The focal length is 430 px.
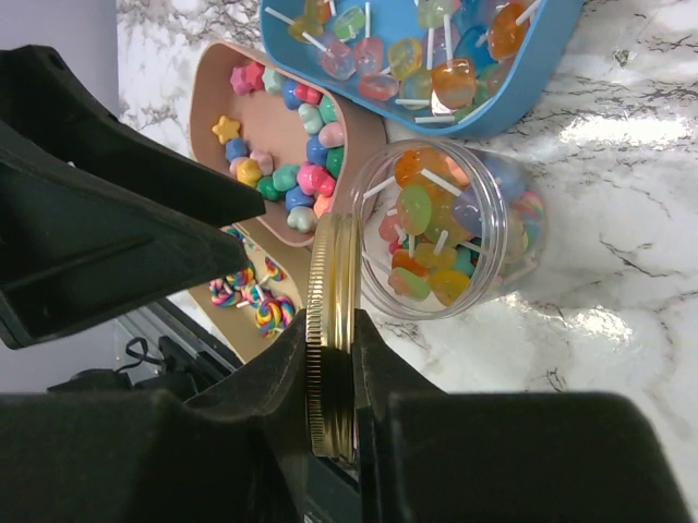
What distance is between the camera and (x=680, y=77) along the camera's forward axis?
16.7 cm

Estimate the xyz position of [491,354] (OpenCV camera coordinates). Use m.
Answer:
(0.078, 0.051, 0.239)

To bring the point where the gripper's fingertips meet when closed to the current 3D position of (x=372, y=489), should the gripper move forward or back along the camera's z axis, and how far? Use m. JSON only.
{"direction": "back", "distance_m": 0.087}

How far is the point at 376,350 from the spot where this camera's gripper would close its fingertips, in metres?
0.046

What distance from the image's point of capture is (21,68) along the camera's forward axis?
177mm

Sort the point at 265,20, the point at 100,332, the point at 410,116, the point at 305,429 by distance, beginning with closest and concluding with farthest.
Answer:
the point at 305,429, the point at 410,116, the point at 265,20, the point at 100,332

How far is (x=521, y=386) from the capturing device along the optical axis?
228 mm

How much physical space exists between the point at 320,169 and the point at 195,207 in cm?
9.9

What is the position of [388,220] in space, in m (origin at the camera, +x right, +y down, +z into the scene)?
(0.019, -0.023, 0.225)

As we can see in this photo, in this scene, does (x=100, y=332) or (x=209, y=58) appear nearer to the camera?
(x=209, y=58)

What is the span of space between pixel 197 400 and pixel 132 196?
10.5cm

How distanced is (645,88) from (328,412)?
181 mm

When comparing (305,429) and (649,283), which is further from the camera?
(649,283)

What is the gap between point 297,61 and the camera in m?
0.279

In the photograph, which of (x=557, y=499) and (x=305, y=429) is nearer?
(x=557, y=499)

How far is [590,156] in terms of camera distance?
19.2 centimetres

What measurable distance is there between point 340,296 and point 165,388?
17.22 inches

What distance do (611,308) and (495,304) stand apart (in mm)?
56

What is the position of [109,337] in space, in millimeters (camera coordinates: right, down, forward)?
(-405, 123, 710)

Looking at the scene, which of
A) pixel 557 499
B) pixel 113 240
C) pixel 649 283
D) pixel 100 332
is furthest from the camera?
pixel 100 332

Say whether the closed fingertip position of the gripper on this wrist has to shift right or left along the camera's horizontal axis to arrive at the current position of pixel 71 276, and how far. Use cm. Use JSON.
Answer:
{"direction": "left", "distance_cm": 9.1}

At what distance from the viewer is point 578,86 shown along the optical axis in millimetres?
192

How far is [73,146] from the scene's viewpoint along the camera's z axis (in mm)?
193

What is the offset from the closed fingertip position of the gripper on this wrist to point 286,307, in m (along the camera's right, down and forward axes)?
(-0.047, 0.016, 0.198)

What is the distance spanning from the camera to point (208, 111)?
14.27 inches

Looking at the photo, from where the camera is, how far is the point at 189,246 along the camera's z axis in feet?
0.513

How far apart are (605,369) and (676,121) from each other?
11.1cm
